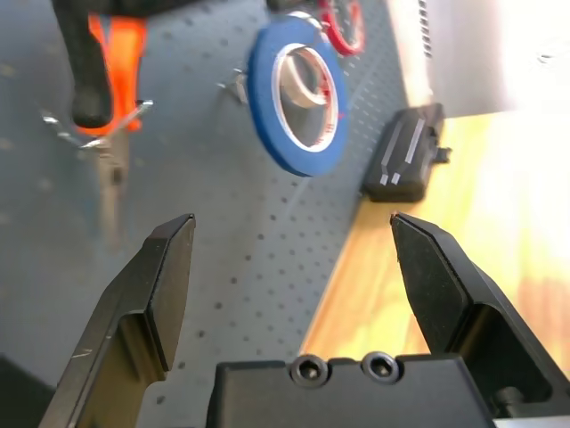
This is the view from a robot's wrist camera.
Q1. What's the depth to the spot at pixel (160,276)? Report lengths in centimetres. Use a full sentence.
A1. The distance between the lens and the spot at pixel (160,276) is 9.0 centimetres.

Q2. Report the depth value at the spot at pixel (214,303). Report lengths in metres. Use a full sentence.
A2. The spot at pixel (214,303) has a depth from the camera of 0.280 metres.

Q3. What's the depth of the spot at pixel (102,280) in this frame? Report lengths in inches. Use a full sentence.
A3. The camera is separated from the spot at pixel (102,280) by 8.1 inches.

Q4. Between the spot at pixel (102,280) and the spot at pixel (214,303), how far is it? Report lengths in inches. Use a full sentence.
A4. In the real scene, the spot at pixel (214,303) and the spot at pixel (102,280) are separated by 3.8 inches, point to point.

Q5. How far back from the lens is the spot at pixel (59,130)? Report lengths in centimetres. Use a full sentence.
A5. The spot at pixel (59,130) lies at roughly 18.6 centimetres from the camera.

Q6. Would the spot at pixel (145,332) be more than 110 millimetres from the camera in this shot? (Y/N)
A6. N

